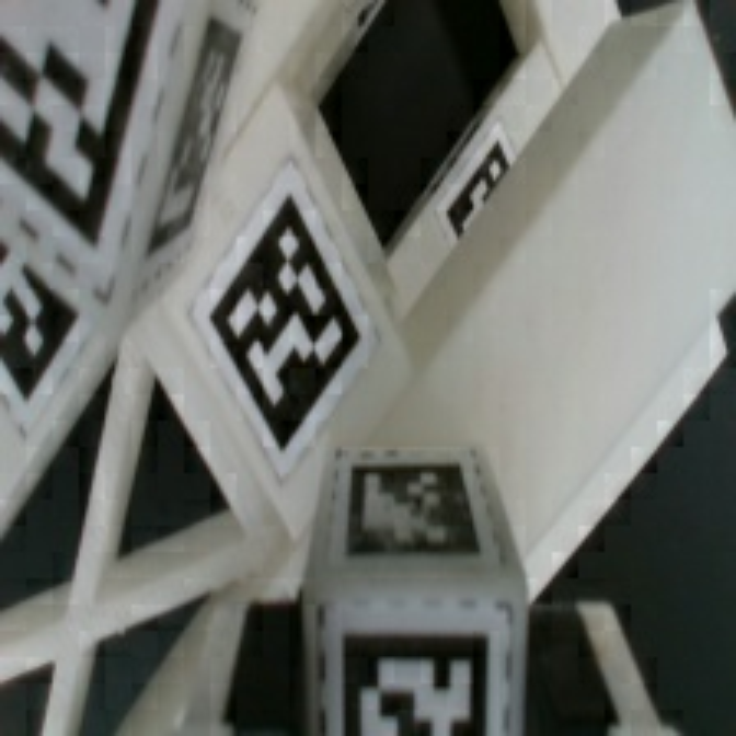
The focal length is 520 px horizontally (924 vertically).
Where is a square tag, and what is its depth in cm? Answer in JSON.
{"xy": [280, 317], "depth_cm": 10.0}
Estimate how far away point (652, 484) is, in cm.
22.3
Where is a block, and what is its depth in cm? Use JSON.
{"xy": [415, 589], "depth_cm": 6.6}
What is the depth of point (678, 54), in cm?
9.4
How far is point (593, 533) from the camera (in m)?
0.23
